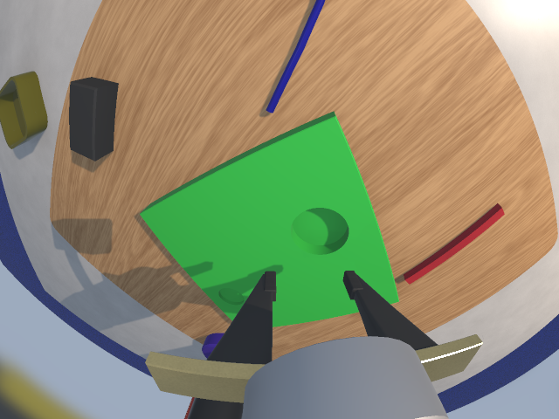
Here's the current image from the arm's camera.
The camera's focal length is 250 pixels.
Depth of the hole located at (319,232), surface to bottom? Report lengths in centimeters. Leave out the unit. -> 1.0
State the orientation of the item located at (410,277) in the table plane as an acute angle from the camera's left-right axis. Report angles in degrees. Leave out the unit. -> 50
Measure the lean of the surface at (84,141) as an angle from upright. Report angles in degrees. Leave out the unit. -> 90
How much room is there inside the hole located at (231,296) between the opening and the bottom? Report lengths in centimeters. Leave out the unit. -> 0.3
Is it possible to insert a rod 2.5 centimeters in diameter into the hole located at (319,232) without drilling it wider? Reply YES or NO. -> YES
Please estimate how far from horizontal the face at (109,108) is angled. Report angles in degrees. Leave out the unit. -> 90
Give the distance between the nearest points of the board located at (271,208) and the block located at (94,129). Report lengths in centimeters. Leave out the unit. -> 5.5
